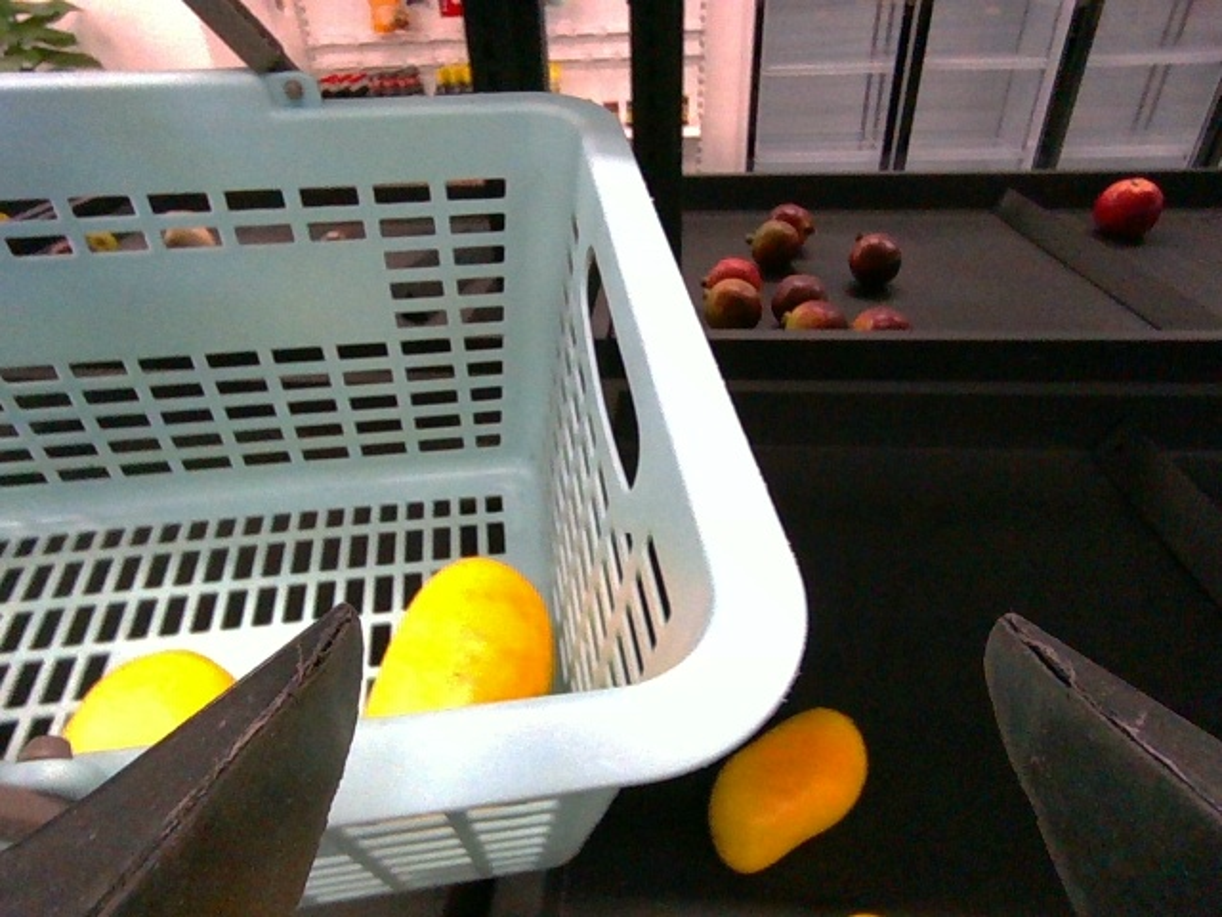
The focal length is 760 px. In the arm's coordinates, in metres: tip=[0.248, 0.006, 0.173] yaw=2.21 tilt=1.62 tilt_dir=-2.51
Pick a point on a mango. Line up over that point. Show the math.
Mango: pixel (466, 637)
Where the gripper would land: (670, 786)
Offset right in the image ≈ -0.060 m
Offset up in the image ≈ 0.123 m
Image right, in the arm's axes = (cos(yaw), sin(yaw)) = (cos(2.21), sin(2.21)) = (-0.597, 0.803)
Image up, in the arm's axes = (-sin(yaw), cos(yaw)) = (-0.803, -0.597)
Move = offset right × image right + offset up × image up = -0.060 × (-0.597, 0.803) + 0.123 × (-0.803, -0.597) = (-0.063, -0.122) m
Target = tip + move = (0.248, 0.006) + (-0.063, -0.122) = (0.185, -0.116) m
Length of the move = √((-0.063)² + (-0.122)²) = 0.137 m
Already lined up (within 0.02 m)? 0.137 ≥ 0.02, so no
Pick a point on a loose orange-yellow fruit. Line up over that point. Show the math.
Loose orange-yellow fruit: pixel (787, 789)
Where the gripper would land: (670, 786)
Offset right in the image ≈ 0.076 m
Offset up in the image ≈ 0.195 m
Image right, in the arm's axes = (cos(yaw), sin(yaw)) = (cos(2.21), sin(2.21)) = (-0.597, 0.803)
Image up, in the arm's axes = (-sin(yaw), cos(yaw)) = (-0.803, -0.597)
Move = offset right × image right + offset up × image up = 0.076 × (-0.597, 0.803) + 0.195 × (-0.803, -0.597) = (-0.202, -0.055) m
Target = tip + move = (0.248, 0.006) + (-0.202, -0.055) = (0.046, -0.049) m
Length of the move = √((-0.202)² + (-0.055)²) = 0.209 m
Already lined up (within 0.02 m)? 0.209 ≥ 0.02, so no
